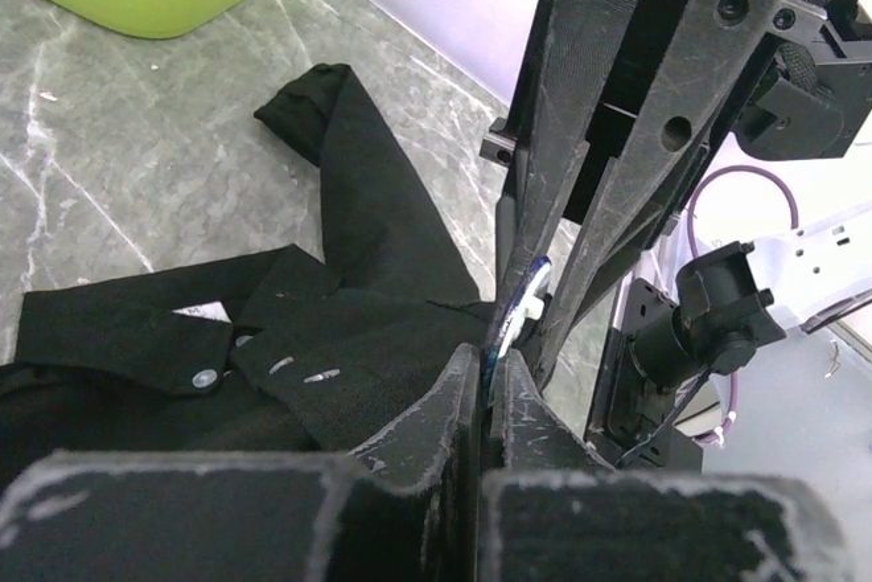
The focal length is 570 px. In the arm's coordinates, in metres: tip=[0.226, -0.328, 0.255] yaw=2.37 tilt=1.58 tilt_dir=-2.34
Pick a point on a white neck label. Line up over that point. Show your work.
White neck label: pixel (206, 310)
Going straight down, the gripper lands at: (278, 560)
Error right in the picture ≈ -0.081 m
Error up in the picture ≈ 0.131 m
Picture right, in the arm's axes = (cos(yaw), sin(yaw)) = (cos(2.37), sin(2.37)) = (-0.717, 0.697)
Picture up, in the arm's axes = (-sin(yaw), cos(yaw)) = (-0.697, -0.717)
Move = error right · picture right + error up · picture up = -0.081 · (-0.717, 0.697) + 0.131 · (-0.697, -0.717) = (-0.033, -0.150) m
New position = tip + move = (0.226, -0.328) + (-0.033, -0.150) = (0.193, -0.478) m
Length of the move = √((-0.033)² + (-0.150)²) = 0.154 m
Lined up before moving (within 0.02 m)? 0.154 ≥ 0.02, so no
